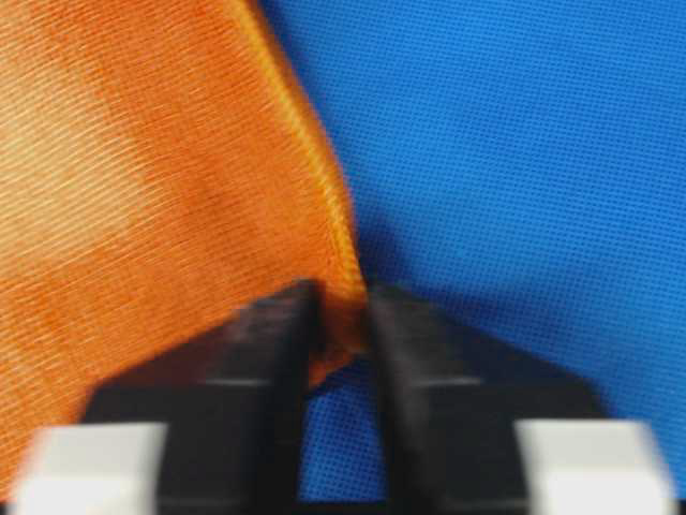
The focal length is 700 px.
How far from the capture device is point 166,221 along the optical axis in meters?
0.181

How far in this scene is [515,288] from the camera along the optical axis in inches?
6.71

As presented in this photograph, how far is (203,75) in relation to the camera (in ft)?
0.612

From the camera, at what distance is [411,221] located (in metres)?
0.177

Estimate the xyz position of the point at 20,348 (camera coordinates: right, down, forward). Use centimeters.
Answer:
(-8.1, 2.1, 17.8)

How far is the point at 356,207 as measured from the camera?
0.585 ft

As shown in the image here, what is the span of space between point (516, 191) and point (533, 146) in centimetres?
1.3

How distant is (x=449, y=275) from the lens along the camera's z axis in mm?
173

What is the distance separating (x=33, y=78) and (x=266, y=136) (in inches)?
2.53

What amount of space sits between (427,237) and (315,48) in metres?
0.061

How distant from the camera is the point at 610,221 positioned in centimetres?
17.2

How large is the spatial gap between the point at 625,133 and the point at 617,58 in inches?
0.82

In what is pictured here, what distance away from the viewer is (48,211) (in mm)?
182

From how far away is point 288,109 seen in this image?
186mm

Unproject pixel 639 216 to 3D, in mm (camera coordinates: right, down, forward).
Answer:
(74, -13, 171)

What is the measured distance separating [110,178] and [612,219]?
0.128 m

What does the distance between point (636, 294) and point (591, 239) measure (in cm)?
1.7

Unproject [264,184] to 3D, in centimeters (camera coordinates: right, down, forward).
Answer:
(-2.0, -2.2, 18.4)
